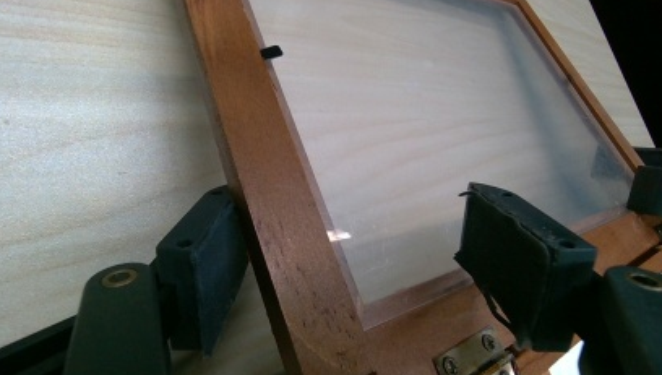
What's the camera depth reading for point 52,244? About 8.8 centimeters.
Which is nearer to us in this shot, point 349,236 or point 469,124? Point 349,236.
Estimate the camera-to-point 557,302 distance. About 6.7 centimeters.
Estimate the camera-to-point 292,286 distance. About 6.6 centimeters.
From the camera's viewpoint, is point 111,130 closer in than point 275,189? No.
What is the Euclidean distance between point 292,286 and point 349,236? About 7.3 centimeters.
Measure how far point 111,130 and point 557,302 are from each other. About 12.0 centimeters.
